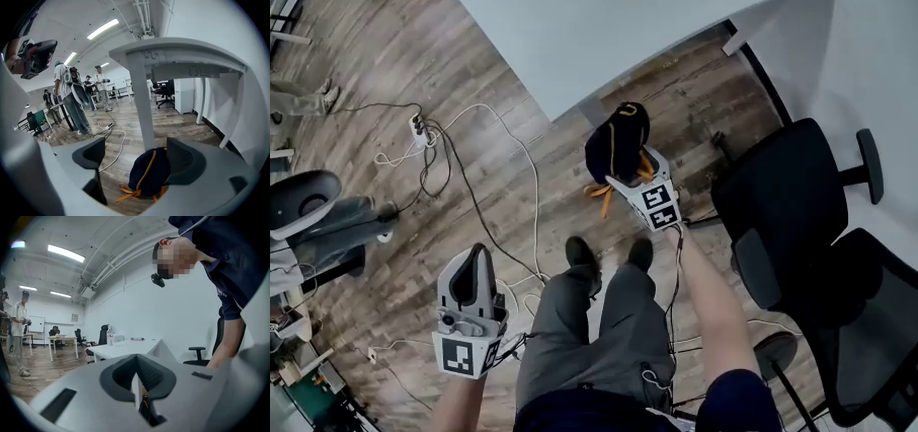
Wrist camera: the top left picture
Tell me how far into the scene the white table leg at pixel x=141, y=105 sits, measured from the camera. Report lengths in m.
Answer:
~0.216 m
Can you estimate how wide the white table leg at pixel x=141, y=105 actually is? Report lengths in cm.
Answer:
~5.0 cm
